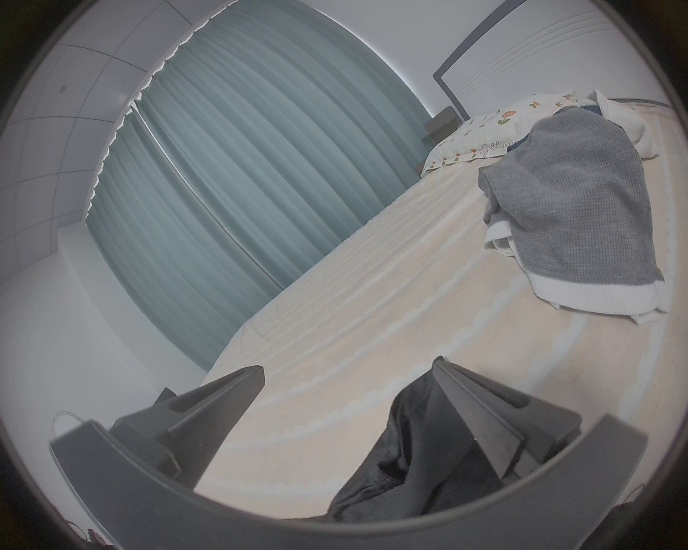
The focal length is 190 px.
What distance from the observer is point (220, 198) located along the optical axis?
45.55 inches

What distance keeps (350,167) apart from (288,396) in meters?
1.30

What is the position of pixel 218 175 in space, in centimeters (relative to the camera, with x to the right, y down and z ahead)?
(-91.3, -72.6, 109.8)

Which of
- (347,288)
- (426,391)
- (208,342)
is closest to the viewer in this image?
(426,391)

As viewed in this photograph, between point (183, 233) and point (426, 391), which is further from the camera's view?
point (183, 233)

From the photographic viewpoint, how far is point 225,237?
1255mm

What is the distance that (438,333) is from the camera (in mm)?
188

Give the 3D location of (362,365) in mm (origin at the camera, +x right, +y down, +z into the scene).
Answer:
(25, 120, 229)

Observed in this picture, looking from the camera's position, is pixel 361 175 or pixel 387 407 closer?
pixel 387 407

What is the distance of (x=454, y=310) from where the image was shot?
7.70 inches

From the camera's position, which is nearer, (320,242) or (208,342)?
(320,242)

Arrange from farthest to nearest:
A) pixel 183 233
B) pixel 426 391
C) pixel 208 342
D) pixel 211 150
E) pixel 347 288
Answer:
pixel 208 342 > pixel 183 233 > pixel 211 150 > pixel 347 288 > pixel 426 391

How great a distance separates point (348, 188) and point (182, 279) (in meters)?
1.61

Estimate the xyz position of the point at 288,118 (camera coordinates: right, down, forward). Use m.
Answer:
(-0.376, -1.073, 1.016)

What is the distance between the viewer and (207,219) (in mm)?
1199

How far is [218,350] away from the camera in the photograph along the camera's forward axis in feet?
5.41

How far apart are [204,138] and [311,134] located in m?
0.83

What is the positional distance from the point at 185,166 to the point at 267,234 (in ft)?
2.97

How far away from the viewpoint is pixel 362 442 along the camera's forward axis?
0.462ft

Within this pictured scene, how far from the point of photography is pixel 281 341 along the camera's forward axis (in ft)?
1.59

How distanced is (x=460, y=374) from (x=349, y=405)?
0.17 m

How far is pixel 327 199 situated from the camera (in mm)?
1220

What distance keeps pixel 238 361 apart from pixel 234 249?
0.95m
